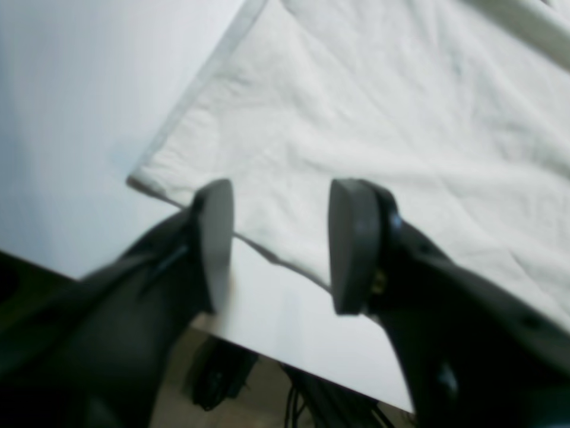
Of the two, the point at (493,216) and the point at (271,142), the one nearest the camera is the point at (271,142).
The camera's distance to the point at (40,35) comes out to 14.8 cm.
Of the point at (250,262) and the point at (150,103), the one in front from the camera's view is the point at (150,103).
Checking the point at (361,74) against the point at (245,380), the one with less depth is the point at (361,74).
The actual distance between the point at (271,142) and the point at (40,35) is close to 11.9 cm.
